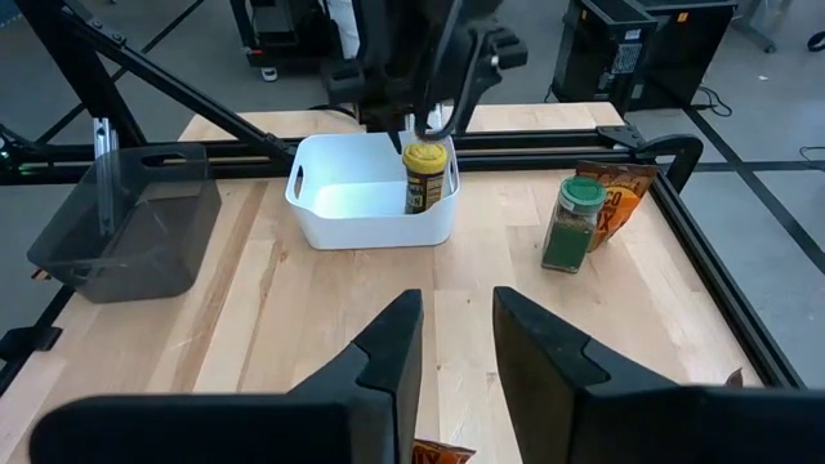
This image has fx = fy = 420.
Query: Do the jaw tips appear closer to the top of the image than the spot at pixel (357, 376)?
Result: Yes.
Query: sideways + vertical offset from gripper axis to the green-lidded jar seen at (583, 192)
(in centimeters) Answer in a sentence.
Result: It's 15.8cm right and 5.3cm down in the gripper's frame.
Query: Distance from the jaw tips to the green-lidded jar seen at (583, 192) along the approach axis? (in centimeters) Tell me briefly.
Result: About 30.8cm along the axis.
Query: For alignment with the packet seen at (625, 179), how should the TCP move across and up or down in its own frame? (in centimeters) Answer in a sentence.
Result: Aligning the claw with the packet seen at (625, 179) in the tool frame takes 20.8cm right and 4.4cm down.
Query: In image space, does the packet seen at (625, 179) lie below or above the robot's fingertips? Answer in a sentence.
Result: The packet seen at (625, 179) appears above the robot's fingertips in the photo.
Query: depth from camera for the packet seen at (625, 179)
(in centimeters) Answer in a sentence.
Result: I'd say 43.1cm.
